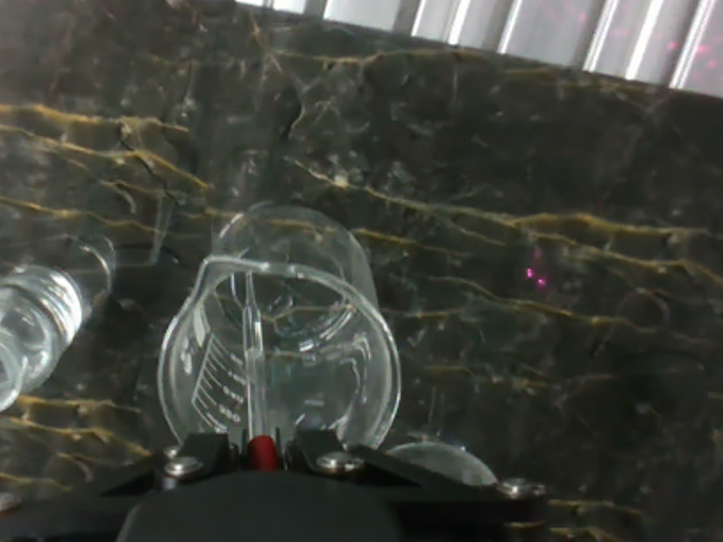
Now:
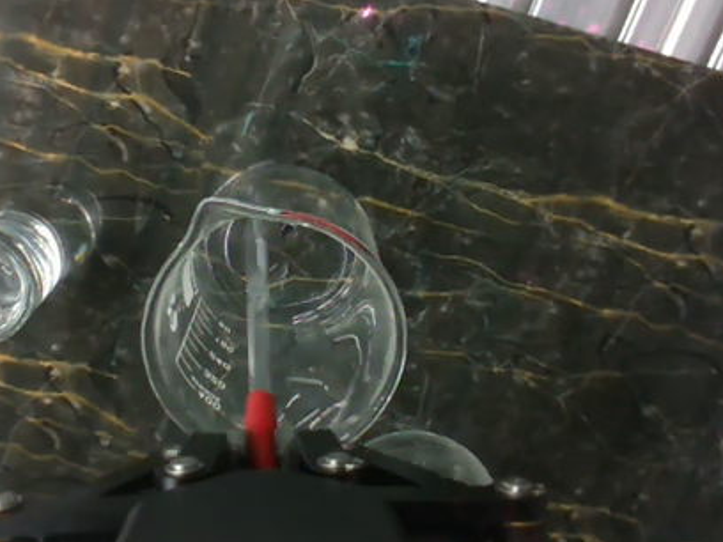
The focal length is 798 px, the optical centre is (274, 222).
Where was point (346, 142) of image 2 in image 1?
[337, 180]
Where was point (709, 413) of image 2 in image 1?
[699, 407]
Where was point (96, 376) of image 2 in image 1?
[120, 411]
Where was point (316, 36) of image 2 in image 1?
[301, 86]
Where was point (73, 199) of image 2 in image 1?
[88, 247]
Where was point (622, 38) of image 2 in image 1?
[587, 67]
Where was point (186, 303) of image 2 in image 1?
[199, 344]
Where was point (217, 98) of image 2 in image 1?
[214, 149]
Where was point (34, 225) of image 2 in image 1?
[54, 278]
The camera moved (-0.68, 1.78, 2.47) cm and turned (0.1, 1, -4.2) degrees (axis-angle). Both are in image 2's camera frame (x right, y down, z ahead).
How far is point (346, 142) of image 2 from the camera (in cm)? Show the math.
Same point in image 1: (337, 180)
Lens distortion: small
With the camera's turn undone = (337, 180) rotated by (-0.1, -1, 4.2) degrees = (326, 186)
Shift in y = 186 - 142 = 44 px
Pixels from centre = 186 - 222 = -36 px
Depth = (focal length * move down - pixels from centre * move ahead) / shift = (798 * 1.78 - (-36) * 2.47) / 44 = (1420.44 - (-88.92)) / 44 = 1509.36 / 44 = 34.3 cm
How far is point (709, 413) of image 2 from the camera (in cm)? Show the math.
Same point in image 1: (699, 407)
Lens distortion: small
With the camera's turn undone = (699, 407) rotated by (-0.1, -1, 4.2) degrees = (667, 437)
Shift in x = 667 - 709 = -42 px
Pixels from centre = 667 - 274 = 393 px
Depth = (focal length * move right - pixels from centre * move ahead) / shift = (798 * (-0.68) - 393 * 2.47) / (-42) = (-542.64 - 970.71) / (-42) = -1513.35 / (-42) = 36.0 cm
